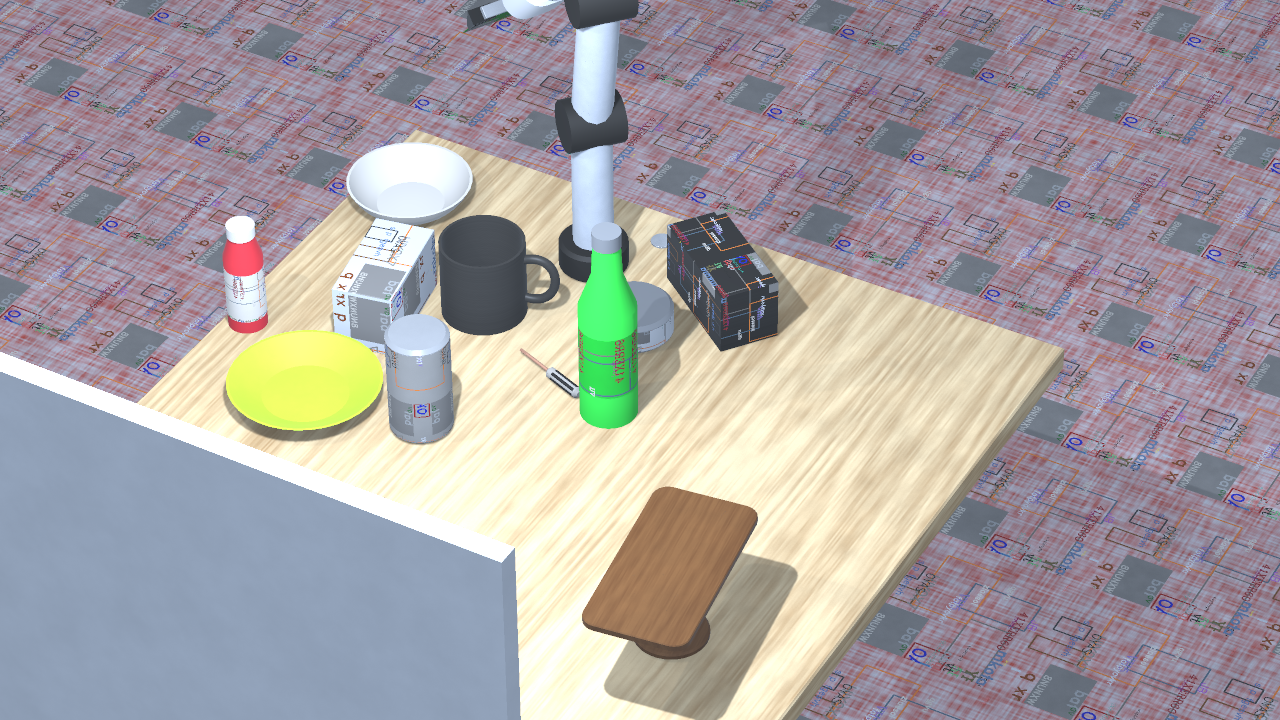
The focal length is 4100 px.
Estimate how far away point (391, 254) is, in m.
4.277
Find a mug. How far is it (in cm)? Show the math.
Location: (487, 275)
Endpoints: (440, 277), (557, 271)
Span in the image = √((557 − 440)² + (277 − 271)²) = 117 px
Real span ≈ 12.2 cm
Distance from the camera = focal length × real span / span in the image = 4100 × 12.2 / 117 = 427.5 cm
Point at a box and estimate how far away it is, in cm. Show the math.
Location: (384, 281)
Endpoints: (352, 337), (421, 227)
Span in the image = √((421 − 352)² + (337 − 227)²) = 130 px
Real span ≈ 14.2 cm
Distance from the camera = focal length × real span / span in the image = 4100 × 14.2 / 130 = 447.8 cm
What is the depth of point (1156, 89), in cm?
574.2
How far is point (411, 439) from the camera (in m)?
4.151
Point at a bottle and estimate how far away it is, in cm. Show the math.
Location: (607, 336)
Endpoints: (578, 325), (637, 325)
Span in the image = 637 − 578 = 59 px
Real span ≈ 5.9 cm
Distance from the camera = focal length × real span / span in the image = 4100 × 5.9 / 59 = 410.0 cm
